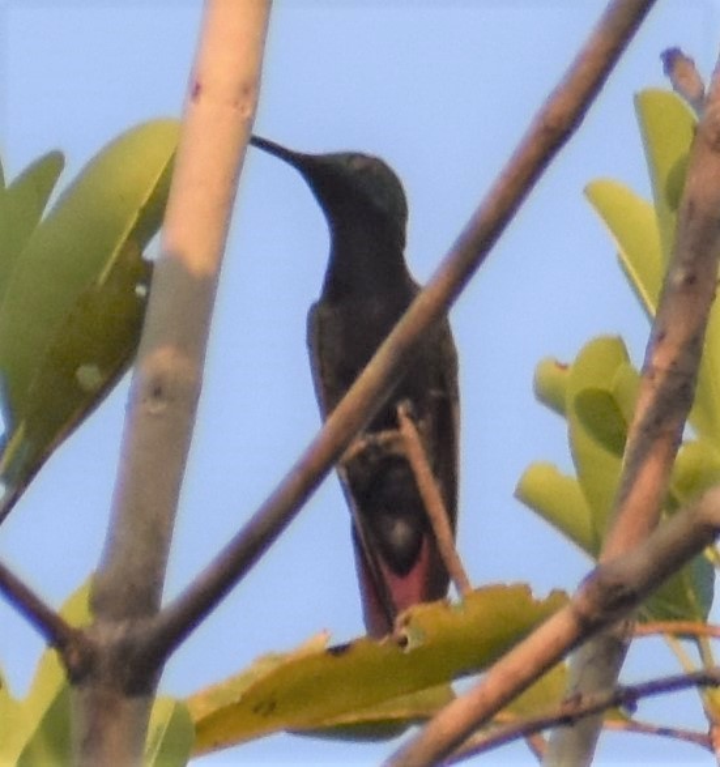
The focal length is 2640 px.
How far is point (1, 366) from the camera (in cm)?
53.0
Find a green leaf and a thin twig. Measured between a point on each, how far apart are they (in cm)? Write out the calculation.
Green leaf: pixel (367, 669), depth ≈ 51.4 cm
Thin twig: pixel (597, 707), depth ≈ 47.5 cm
Gap across the image ≈ 4.1 cm
Depth gap = 51.4 − 47.5 = 3.9 cm
Distance = √(gap across the image² + depth gap²) = √(4.1² + 3.9²) = 5.7 cm
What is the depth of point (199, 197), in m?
0.506
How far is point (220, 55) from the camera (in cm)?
51.5
